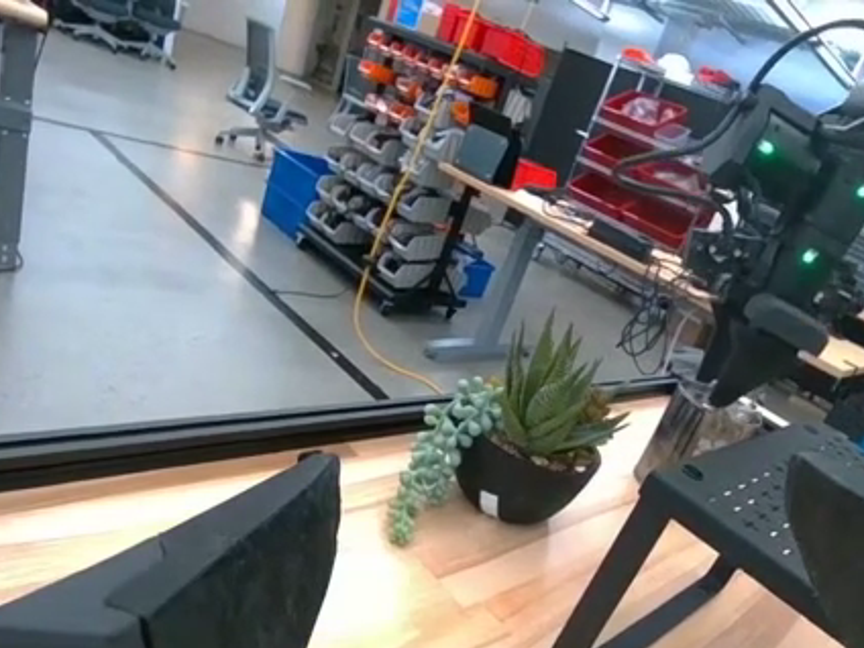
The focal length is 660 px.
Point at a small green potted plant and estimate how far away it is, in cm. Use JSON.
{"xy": [528, 467], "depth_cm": 41.4}
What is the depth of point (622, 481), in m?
0.562
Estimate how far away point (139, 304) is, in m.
2.442
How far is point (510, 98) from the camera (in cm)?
282.8
